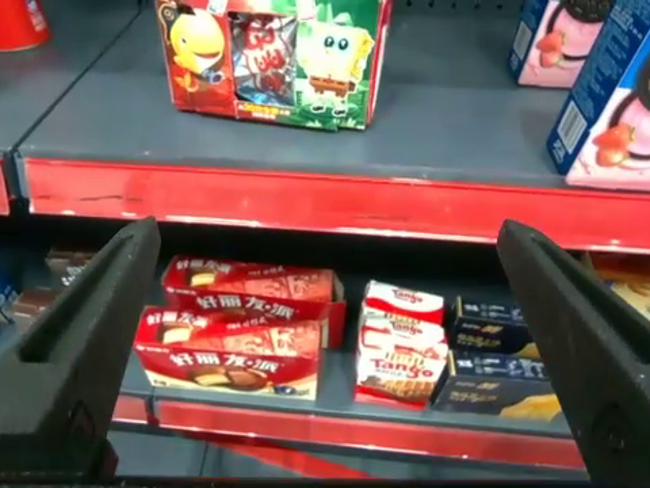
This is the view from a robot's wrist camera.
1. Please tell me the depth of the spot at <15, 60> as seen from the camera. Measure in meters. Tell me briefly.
I'd say 0.410 m.
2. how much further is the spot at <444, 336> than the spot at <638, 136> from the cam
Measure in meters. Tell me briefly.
Around 0.335 m deeper.
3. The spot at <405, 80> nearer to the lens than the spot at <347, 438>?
Yes
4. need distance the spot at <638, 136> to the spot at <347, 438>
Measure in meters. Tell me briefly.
Roughly 0.559 m in a straight line.
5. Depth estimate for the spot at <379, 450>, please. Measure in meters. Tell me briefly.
About 0.691 m from the camera.
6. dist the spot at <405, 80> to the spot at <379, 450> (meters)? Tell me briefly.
Around 0.549 m, point to point.
